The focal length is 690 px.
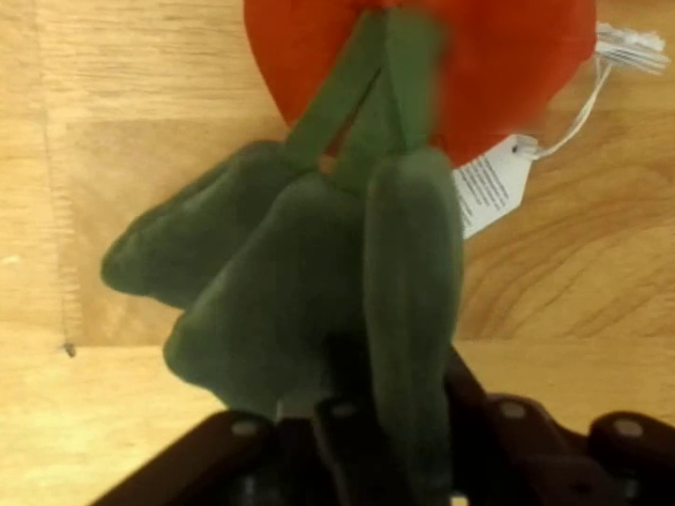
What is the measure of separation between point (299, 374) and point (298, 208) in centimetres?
3.8

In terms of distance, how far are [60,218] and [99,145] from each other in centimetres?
2.8

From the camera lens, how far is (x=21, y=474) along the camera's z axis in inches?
9.49

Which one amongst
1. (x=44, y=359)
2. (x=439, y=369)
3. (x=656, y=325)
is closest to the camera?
(x=439, y=369)

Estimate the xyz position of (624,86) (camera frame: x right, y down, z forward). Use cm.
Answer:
(9.1, -5.3, 23.5)

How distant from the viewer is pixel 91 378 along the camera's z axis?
9.29 inches

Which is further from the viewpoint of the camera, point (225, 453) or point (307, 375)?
point (307, 375)

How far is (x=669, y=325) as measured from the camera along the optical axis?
25.6 cm

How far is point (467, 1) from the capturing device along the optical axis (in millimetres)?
142

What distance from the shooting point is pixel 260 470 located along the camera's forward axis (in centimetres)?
11.4

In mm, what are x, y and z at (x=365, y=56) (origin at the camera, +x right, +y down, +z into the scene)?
(5, -39, 142)

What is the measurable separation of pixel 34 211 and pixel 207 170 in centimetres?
6.0

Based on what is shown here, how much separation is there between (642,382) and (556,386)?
3.1 centimetres

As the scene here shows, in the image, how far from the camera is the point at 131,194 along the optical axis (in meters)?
0.224

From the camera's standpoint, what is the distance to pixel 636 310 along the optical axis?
25.3 centimetres

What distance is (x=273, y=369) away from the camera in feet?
0.521

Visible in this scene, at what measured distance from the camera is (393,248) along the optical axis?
127 mm

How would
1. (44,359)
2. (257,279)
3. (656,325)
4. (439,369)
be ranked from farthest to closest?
1. (656,325)
2. (44,359)
3. (257,279)
4. (439,369)

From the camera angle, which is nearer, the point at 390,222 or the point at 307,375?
the point at 390,222

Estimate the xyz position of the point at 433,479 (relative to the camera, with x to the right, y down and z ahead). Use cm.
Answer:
(1.8, 4.2, 12.8)

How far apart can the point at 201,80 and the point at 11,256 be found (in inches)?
3.44

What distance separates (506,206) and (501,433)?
127 mm
